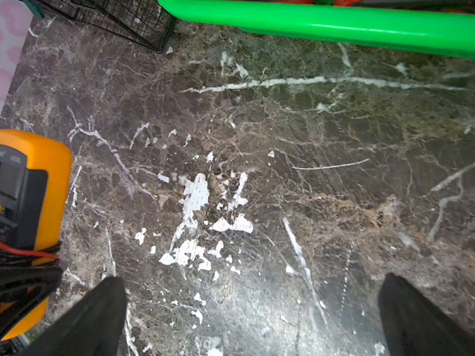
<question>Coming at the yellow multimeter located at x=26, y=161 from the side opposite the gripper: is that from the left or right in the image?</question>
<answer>Left.</answer>
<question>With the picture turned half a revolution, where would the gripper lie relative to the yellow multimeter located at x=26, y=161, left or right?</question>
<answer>Left.</answer>
